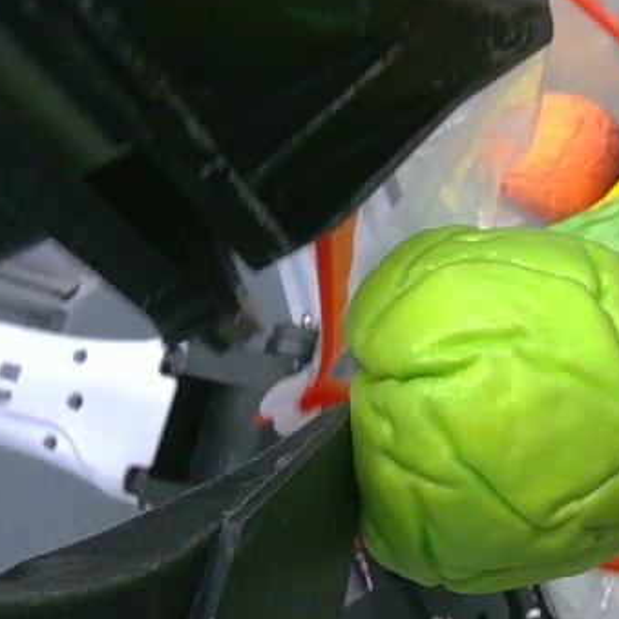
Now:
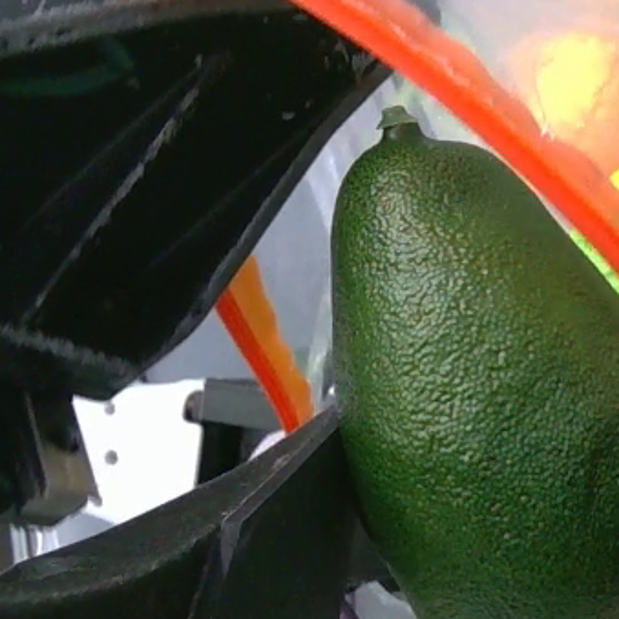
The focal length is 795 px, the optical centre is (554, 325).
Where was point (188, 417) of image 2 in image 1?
[165, 370]
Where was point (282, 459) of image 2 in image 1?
on the gripper
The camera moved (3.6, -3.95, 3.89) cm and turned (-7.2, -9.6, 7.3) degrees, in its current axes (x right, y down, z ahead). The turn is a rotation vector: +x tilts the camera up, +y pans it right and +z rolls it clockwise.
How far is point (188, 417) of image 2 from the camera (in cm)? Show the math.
In image 1: (165, 370)
Lens distortion: small
Without the rotation = (165, 370) rotated by (7.2, 9.6, -7.3) degrees = (321, 308)
Shift in x = 321 - 188 = 133 px
Pixels from centre = 321 - 554 = -233 px
Depth = (focal length · move right - pixels from centre · move ahead) / shift = (795 · 3.6 - (-233) · 3.89) / 133 = (2862 - (-906.37)) / 133 = 3768.37 / 133 = 28.3 cm
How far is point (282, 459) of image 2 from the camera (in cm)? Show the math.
In image 1: it moves with the camera, so can't triangulate
Estimated depth ≈ 11.3 cm
